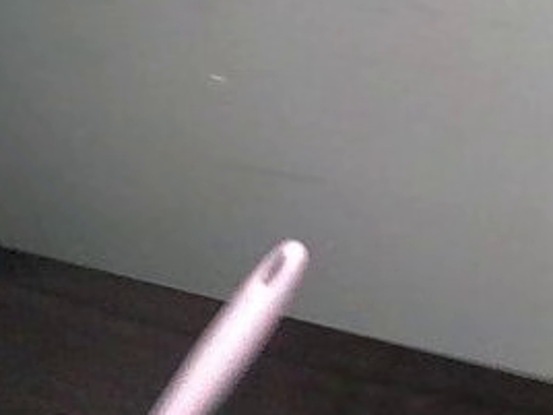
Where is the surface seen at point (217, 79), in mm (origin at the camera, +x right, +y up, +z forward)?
(-55, 126, 811)

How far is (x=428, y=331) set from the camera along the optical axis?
839mm

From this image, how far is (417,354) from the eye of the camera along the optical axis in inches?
18.61

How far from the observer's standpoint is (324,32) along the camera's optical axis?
74.7 centimetres

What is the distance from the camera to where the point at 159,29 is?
81.4cm

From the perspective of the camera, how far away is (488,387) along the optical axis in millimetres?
444

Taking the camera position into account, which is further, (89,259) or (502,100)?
(89,259)

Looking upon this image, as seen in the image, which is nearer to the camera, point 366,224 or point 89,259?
point 366,224

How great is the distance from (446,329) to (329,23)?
33.2 cm

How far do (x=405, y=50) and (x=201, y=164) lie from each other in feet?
0.836

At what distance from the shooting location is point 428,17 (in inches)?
27.66

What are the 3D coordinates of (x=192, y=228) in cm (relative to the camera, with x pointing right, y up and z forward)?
(-8.8, -2.2, 90.0)

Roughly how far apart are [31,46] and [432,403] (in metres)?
0.627

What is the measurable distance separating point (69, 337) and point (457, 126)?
40.6cm

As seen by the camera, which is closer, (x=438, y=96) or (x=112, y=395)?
(x=112, y=395)

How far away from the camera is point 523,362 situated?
31.92 inches

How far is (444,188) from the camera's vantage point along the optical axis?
764mm

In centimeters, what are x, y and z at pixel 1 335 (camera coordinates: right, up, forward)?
(-15.7, -7.4, 48.9)

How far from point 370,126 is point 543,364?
0.301 m

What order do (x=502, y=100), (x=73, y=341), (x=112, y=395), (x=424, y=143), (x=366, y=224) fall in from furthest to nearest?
1. (x=366, y=224)
2. (x=424, y=143)
3. (x=502, y=100)
4. (x=73, y=341)
5. (x=112, y=395)

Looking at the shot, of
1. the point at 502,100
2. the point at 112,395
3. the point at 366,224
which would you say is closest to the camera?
the point at 112,395

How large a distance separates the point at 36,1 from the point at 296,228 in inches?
13.83

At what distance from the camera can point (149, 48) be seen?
0.827 meters
